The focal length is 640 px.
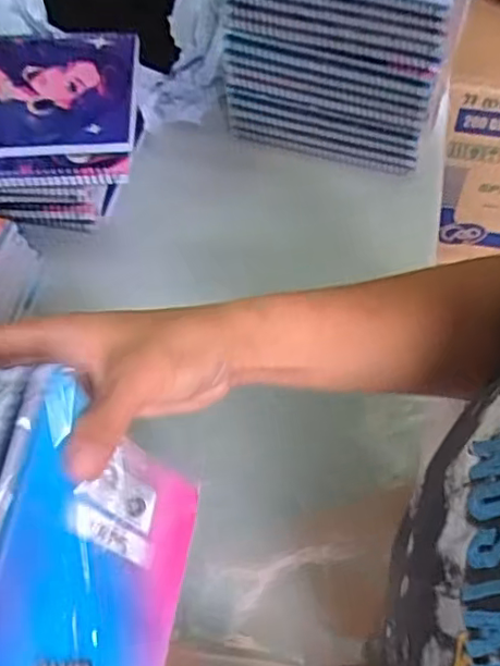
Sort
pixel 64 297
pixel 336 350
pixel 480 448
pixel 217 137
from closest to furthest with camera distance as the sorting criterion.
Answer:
1. pixel 480 448
2. pixel 336 350
3. pixel 64 297
4. pixel 217 137

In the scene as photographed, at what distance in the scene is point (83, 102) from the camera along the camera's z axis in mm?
652

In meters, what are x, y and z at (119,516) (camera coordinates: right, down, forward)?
(-0.063, 0.092, 0.314)

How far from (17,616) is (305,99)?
1.829 ft

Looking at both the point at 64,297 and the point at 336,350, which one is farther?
the point at 64,297

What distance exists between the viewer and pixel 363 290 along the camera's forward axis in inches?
14.18

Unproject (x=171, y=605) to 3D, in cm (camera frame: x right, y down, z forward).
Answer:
(-4.4, 15.4, 34.3)

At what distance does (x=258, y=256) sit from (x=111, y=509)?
1.312ft

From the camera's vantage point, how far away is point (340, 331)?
34.3 cm

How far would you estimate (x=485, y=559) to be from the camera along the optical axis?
248 millimetres

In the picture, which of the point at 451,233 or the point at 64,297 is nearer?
the point at 64,297

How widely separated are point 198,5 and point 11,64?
0.198 meters

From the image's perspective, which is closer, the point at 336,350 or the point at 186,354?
the point at 186,354

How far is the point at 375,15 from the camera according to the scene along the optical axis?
58.5cm

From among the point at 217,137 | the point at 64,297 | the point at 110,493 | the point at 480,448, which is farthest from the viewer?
the point at 217,137

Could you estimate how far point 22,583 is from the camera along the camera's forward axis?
0.823 feet

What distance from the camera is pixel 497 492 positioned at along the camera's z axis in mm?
257

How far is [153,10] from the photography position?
0.737 metres

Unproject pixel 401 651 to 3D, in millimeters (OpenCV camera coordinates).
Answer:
(79, 167, 305)

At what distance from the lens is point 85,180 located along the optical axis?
2.016 ft

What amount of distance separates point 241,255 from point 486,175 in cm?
43.6

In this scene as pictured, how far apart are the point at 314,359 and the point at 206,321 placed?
62mm

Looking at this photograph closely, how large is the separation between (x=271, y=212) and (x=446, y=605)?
48.7 cm
